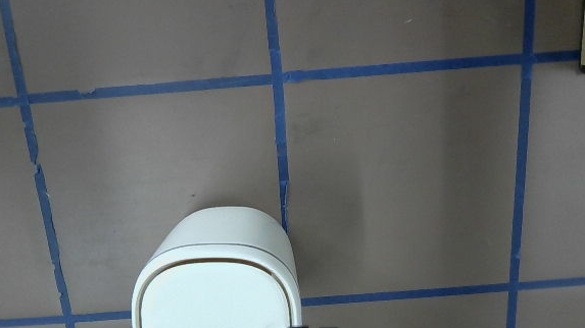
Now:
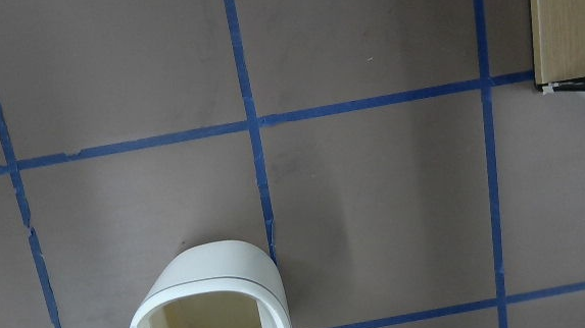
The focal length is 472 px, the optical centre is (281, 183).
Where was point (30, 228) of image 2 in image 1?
[36, 165]
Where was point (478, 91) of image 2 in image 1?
[519, 66]
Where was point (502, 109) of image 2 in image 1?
[542, 88]
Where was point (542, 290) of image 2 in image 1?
[556, 281]
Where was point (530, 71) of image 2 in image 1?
[576, 51]
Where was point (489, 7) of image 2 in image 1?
out of view
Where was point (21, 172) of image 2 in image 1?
[32, 106]
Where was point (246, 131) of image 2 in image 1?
[269, 86]
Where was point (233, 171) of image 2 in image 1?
[251, 126]
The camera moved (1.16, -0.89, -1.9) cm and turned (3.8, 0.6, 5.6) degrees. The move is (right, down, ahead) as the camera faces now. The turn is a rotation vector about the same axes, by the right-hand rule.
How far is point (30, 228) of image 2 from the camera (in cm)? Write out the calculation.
Same point in image 1: (36, 165)
Lens distortion: small
With the camera's turn undone = (36, 165) rotated by (-3.8, -0.6, -5.6) degrees = (30, 221)
Shift in y = 221 − 228 = -7 px, too small to triangulate
Estimated depth ≈ 48.2 cm
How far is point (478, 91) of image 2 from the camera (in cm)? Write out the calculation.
Same point in image 1: (519, 66)
Lens distortion: small
With the camera's turn undone = (519, 66) rotated by (-3.8, -0.6, -5.6) degrees = (498, 77)
Shift in x = 498 − 478 = 20 px
Pixels from centre = 498 − 281 = 217 px
Depth = (focal length × move right − pixels from centre × move ahead) ÷ shift = (472 × 1.16 − 217 × (-1.9)) ÷ 20 = (547.52 − (-412.3)) ÷ 20 = 959.82 ÷ 20 = 48.0 cm
